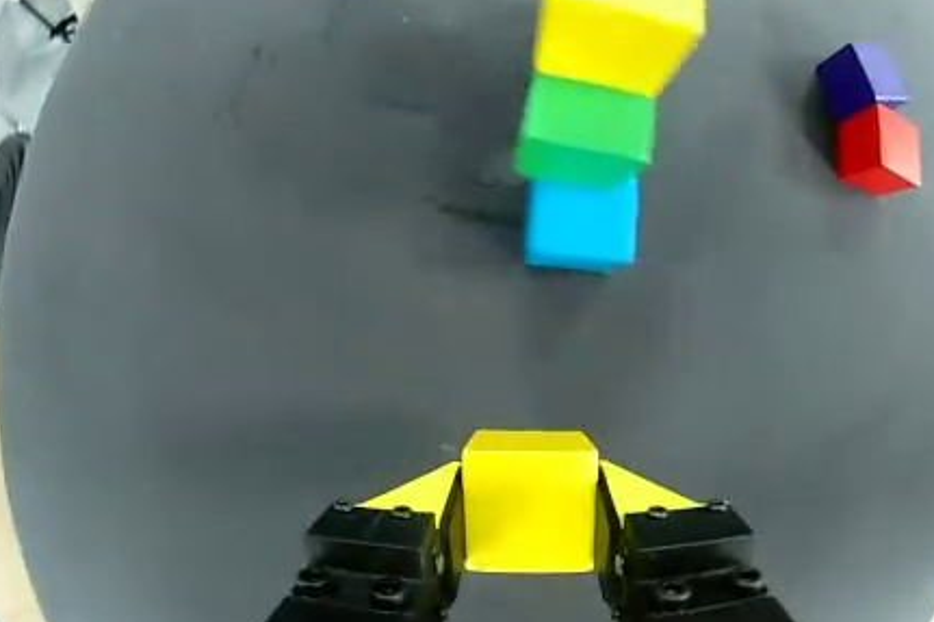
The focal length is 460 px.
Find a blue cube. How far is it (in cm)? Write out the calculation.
Pixel: (581, 230)
Endpoints: (527, 224), (636, 224)
Size in the image = 636 - 527 = 109 px
Actual size ≈ 3.2 cm
Depth = focal length * actual size / size in the image = 460 * 3.2 / 109 = 13.5 cm
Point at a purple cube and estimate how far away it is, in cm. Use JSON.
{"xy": [861, 79], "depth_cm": 14.5}
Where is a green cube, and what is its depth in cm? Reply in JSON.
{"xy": [586, 133], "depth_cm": 10.1}
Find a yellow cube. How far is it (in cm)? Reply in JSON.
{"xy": [620, 24], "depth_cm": 7.8}
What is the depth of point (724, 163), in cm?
16.6
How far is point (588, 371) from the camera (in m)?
0.159
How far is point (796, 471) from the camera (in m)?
0.164
